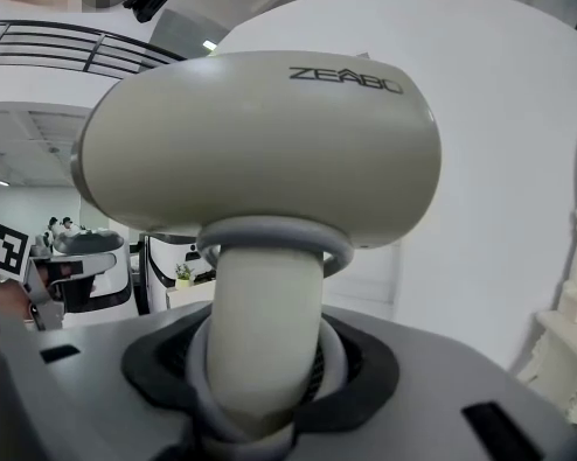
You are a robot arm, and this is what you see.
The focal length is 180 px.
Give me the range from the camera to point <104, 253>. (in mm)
764 mm
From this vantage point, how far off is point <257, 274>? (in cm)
7.0 cm
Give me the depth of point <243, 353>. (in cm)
6.7 cm
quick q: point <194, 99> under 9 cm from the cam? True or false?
true
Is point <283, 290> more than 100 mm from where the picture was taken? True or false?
false
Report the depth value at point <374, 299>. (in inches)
32.7 in
